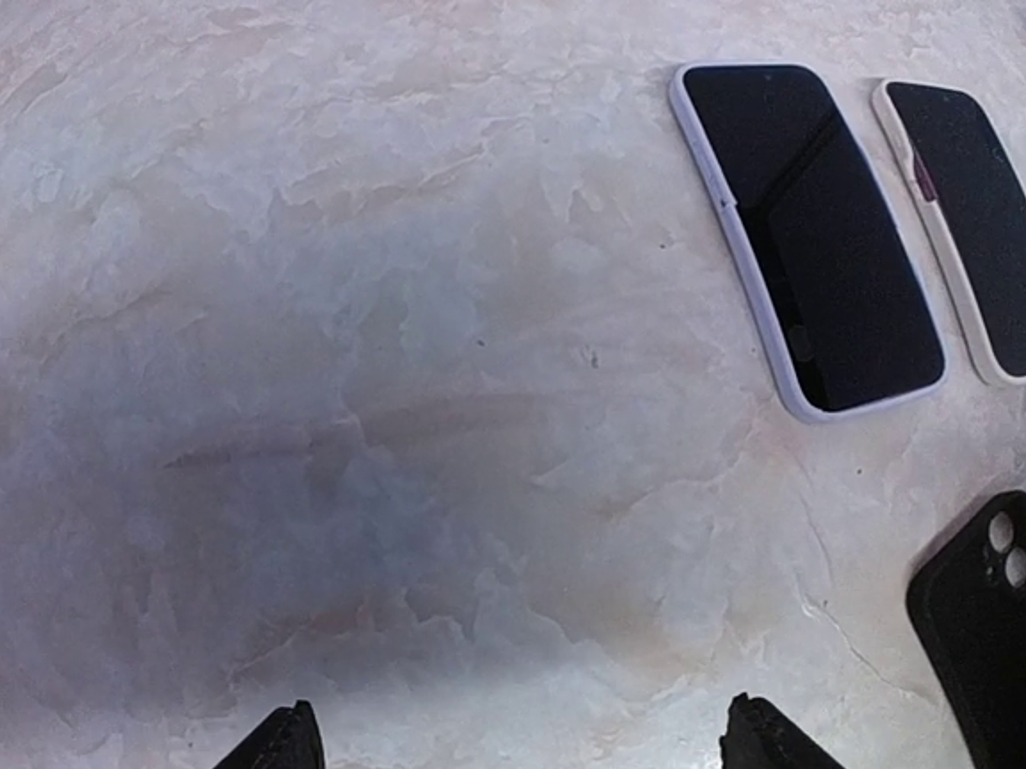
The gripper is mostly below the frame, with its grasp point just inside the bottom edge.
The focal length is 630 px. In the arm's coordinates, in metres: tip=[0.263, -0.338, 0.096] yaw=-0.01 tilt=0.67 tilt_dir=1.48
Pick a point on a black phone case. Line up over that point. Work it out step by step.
Black phone case: at (1000, 641)
Going straight down, the gripper lands at: (500, 659)
Error right in the image ≈ 0.195 m
Error up in the image ≈ -0.017 m, ignoring height (the point only appears above the landing spot because of the viewpoint)
Image right, in the arm's axes = (cos(yaw), sin(yaw)) = (cos(-0.01), sin(-0.01)) = (1.000, -0.010)
Image up, in the arm's axes = (-sin(yaw), cos(yaw)) = (0.010, 1.000)
Move = error right × image right + error up × image up = 0.195 × (1.000, -0.010) + (-0.017) × (0.010, 1.000) = (0.195, -0.019) m
Target = tip + move = (0.263, -0.338) + (0.195, -0.019) = (0.458, -0.357) m
Length of the move = √(0.195² + (-0.019)²) = 0.196 m
Lined up before moving (within 0.02 m)? 0.196 ≥ 0.02, so no
